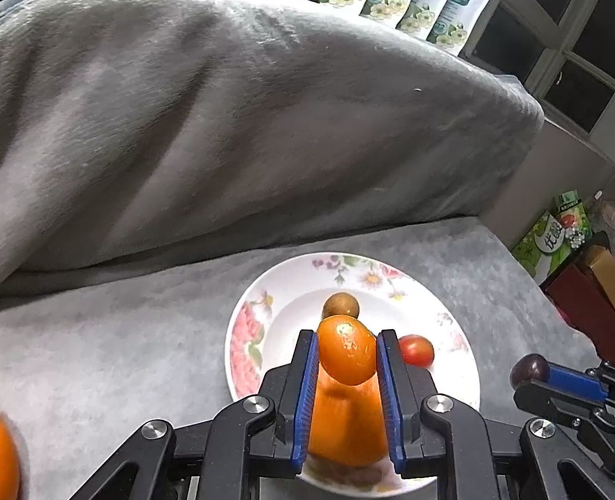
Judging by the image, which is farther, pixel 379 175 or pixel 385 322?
pixel 379 175

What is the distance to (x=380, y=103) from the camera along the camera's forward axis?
0.231 m

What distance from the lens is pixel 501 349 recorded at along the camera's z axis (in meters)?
0.279

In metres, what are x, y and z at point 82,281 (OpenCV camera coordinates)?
(-0.170, 0.022, 0.212)

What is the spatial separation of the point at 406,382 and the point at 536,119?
42.2cm

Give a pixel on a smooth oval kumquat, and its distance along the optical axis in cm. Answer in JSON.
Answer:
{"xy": [347, 350], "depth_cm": 12.1}

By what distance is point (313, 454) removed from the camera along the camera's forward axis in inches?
5.93

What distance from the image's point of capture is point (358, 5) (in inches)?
12.68

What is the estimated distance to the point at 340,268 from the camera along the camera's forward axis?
10.33 inches

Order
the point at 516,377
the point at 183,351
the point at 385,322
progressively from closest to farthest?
the point at 516,377, the point at 183,351, the point at 385,322

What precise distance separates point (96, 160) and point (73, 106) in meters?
0.033

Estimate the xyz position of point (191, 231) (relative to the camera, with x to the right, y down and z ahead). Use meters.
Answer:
(-0.083, -0.013, 0.231)

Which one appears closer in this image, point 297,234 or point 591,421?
point 591,421

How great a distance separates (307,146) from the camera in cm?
22.9

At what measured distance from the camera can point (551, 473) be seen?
1.75 inches

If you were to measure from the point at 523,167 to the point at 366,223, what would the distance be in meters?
0.315

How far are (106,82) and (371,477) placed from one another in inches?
9.98

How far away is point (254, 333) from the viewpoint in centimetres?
20.8
